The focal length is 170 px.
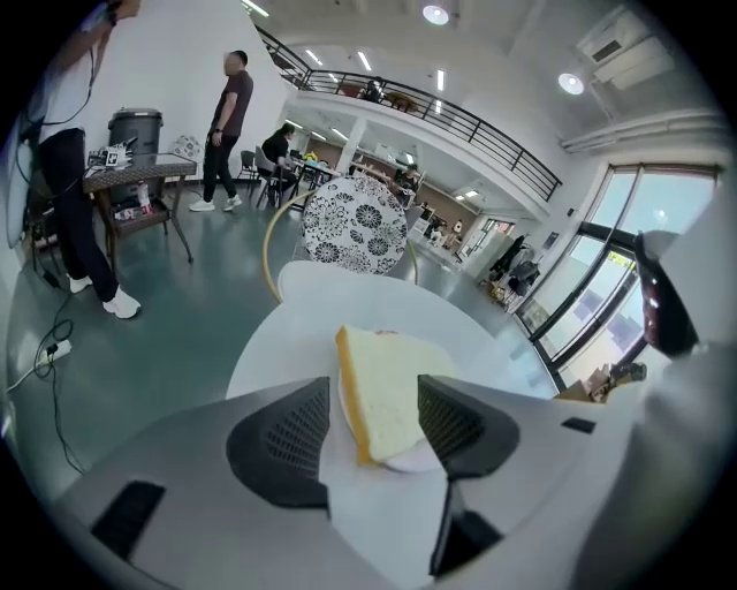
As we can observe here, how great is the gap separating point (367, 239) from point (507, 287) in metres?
4.125

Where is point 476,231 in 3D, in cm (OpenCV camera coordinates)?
(347.2, -209.2, 508.0)

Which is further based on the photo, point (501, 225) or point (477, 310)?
point (501, 225)

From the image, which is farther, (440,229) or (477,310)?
(440,229)

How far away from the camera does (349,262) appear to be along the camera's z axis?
2.308 ft

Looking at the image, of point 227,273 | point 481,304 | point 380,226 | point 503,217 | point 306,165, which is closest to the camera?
point 380,226

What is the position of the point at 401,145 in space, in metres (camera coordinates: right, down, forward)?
(0.895, -4.398, 4.206)

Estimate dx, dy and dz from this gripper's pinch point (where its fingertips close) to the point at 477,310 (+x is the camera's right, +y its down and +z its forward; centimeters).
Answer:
(180.1, 22.5, 259.0)

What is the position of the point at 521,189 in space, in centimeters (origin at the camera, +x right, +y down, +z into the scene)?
(386.7, -270.4, 325.9)

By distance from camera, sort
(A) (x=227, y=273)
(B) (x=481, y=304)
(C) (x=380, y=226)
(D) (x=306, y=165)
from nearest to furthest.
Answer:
(C) (x=380, y=226) < (A) (x=227, y=273) < (D) (x=306, y=165) < (B) (x=481, y=304)

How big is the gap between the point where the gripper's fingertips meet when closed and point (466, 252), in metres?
5.996

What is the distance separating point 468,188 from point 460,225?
1.227 m

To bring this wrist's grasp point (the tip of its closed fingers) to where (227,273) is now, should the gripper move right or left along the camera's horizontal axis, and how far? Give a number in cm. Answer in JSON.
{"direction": "left", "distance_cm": 112.8}

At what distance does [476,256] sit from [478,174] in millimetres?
2293

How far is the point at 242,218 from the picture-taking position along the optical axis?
1801mm

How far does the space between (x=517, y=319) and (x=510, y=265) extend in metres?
1.286

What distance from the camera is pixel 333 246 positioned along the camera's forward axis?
0.655 m

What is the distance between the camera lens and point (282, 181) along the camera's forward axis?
211.3cm

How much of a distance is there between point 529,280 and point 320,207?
4.305 metres

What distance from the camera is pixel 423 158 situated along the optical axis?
14.315ft

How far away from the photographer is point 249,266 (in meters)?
1.312

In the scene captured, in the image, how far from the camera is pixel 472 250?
4954 millimetres

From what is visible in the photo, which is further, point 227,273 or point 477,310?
point 477,310

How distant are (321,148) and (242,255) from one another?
6.365m

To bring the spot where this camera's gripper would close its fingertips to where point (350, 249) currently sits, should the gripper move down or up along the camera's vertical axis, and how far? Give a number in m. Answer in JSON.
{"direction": "up", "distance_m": 0.234}

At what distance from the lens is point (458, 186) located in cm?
485.7

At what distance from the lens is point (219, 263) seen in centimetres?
116.0
